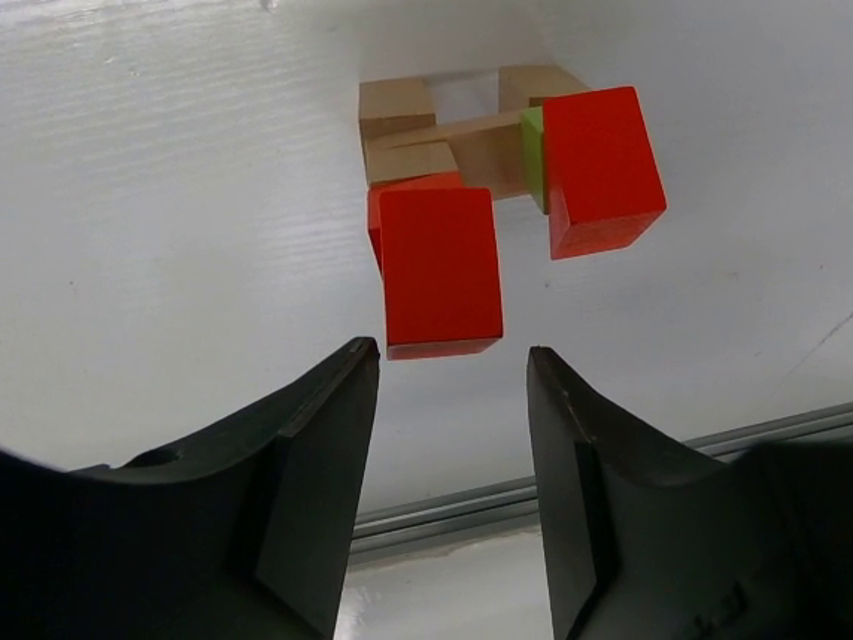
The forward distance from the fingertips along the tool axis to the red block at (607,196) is 1.1 in.
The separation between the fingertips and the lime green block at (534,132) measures 2.6 in.
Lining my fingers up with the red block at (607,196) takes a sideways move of 1.6 in to the right.
